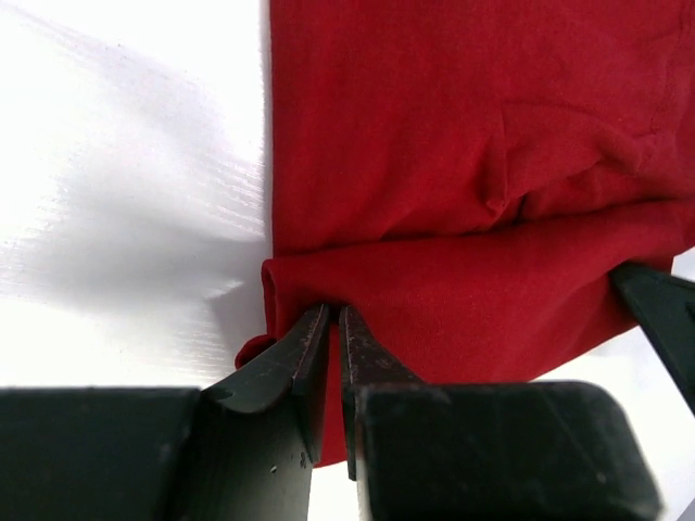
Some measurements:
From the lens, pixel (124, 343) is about 149 millimeters away.
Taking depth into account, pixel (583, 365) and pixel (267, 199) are 255 millimeters apart.
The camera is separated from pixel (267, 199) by 147 millimeters.
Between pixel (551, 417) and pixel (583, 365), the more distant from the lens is pixel (583, 365).
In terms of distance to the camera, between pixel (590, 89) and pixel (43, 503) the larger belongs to pixel (590, 89).
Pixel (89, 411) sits 33 millimeters from the camera.
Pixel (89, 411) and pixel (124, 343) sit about 131 millimeters from each other.
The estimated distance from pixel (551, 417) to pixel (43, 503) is 37 millimeters.
